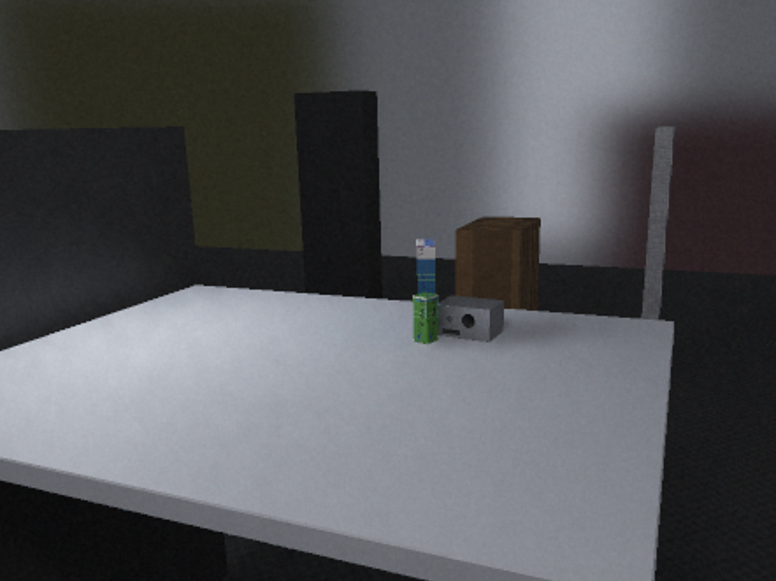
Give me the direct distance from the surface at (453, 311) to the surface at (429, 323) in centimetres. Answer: 5.3
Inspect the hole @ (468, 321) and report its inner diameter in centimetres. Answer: 2.4
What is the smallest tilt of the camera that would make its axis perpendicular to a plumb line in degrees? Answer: 13
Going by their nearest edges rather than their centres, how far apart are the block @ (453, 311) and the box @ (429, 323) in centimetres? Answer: 1.9
